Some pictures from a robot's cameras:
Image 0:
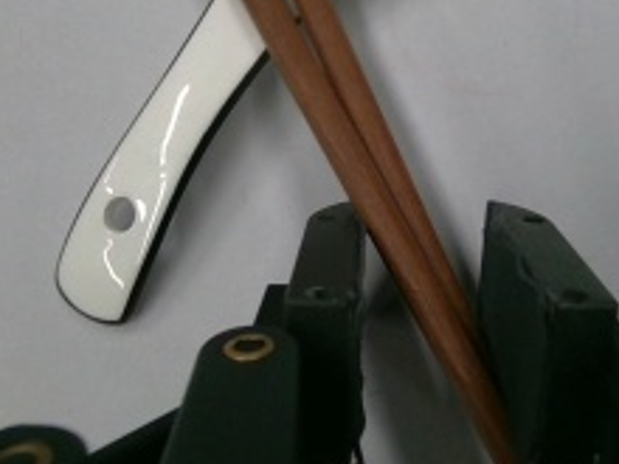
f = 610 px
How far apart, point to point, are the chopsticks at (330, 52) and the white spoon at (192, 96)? Roughly 2.9 cm
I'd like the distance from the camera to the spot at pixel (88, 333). Roughly 11.8 cm
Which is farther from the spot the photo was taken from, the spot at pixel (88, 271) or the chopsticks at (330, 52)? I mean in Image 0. The spot at pixel (88, 271)
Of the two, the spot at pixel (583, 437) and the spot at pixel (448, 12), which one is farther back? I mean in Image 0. The spot at pixel (448, 12)
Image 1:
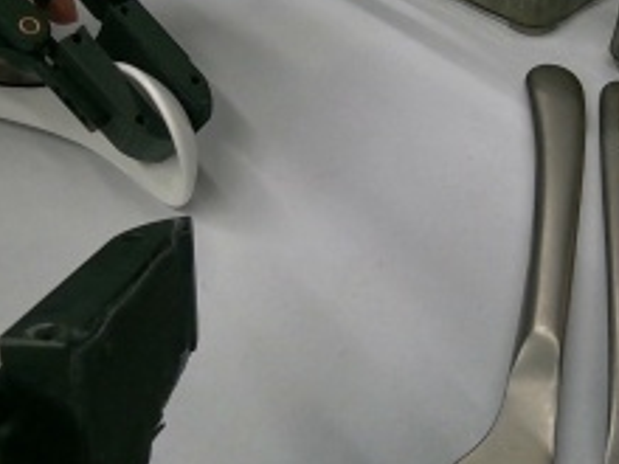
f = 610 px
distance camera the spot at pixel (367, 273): Roughly 16.4 cm
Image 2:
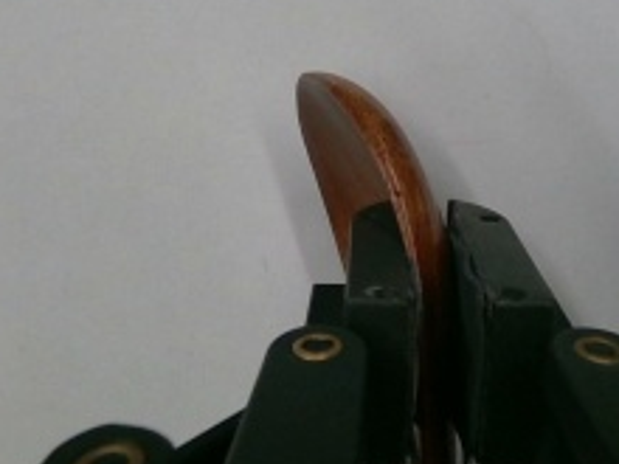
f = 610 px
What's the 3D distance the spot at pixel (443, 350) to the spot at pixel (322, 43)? Roughly 8.6 cm
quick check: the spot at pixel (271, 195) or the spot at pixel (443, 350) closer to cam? The spot at pixel (443, 350)
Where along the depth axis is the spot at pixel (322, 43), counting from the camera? Roughly 14.2 cm
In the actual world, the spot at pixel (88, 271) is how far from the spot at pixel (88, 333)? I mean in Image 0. Roughly 1.2 cm
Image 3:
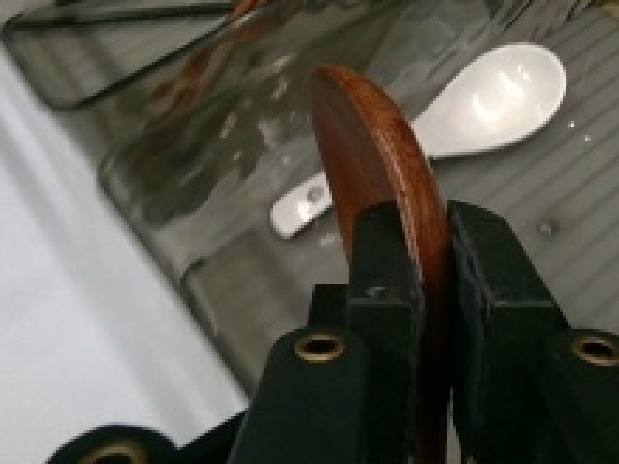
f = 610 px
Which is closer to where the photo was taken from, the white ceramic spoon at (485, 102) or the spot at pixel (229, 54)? The spot at pixel (229, 54)
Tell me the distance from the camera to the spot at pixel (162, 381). Roughly 22.4 cm
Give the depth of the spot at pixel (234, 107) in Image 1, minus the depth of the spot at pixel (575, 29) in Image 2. 8.5 cm
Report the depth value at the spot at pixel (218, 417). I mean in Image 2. Roughly 11.8 cm
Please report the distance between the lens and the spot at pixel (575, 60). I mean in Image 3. Roughly 27.5 cm
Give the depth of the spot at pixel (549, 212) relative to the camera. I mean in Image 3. Roughly 23.9 cm
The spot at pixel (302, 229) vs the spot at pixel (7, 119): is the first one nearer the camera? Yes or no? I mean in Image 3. Yes
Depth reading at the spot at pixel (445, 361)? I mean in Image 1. Roughly 14.4 cm
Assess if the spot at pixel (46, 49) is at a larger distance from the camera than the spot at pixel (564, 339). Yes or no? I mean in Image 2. Yes
